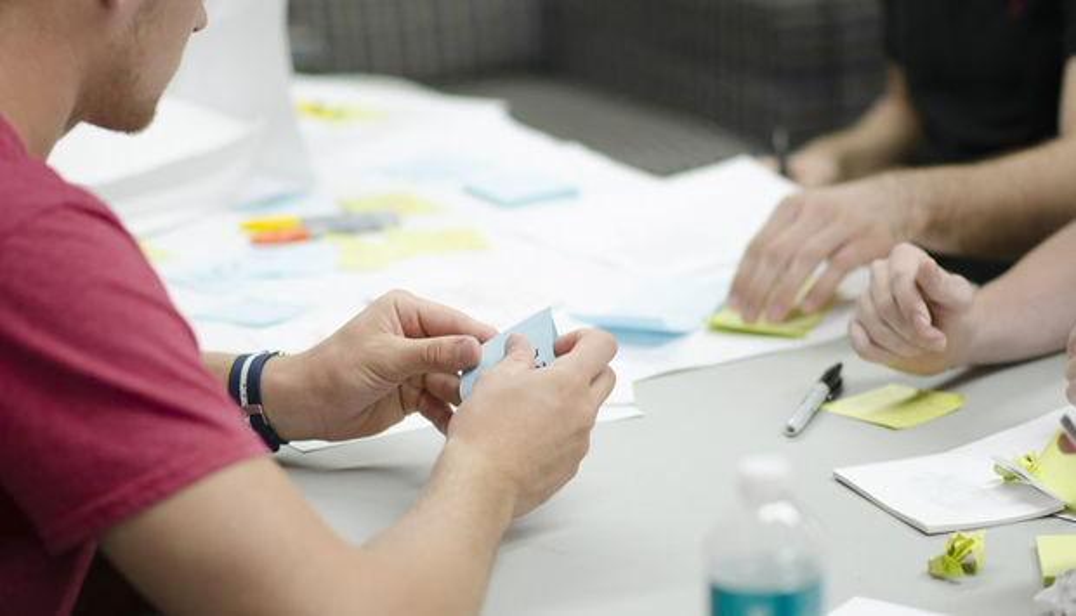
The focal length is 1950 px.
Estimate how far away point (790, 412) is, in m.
1.323
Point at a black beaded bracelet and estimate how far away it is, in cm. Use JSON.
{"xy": [252, 394], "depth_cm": 128.7}
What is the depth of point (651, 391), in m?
1.372
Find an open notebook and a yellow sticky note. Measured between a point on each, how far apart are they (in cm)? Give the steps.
Open notebook: pixel (958, 483), depth ≈ 120.7 cm
Yellow sticky note: pixel (896, 406), depth ≈ 132.3 cm
Offset across the image ≈ 4.5 cm
Depth offset = 132.3 − 120.7 = 11.6 cm
Total distance = √(offset across the image² + depth offset²) = √(4.5² + 11.6²) = 12.4 cm
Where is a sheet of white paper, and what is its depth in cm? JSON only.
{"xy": [424, 424], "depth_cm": 132.8}
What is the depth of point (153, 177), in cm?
175.0
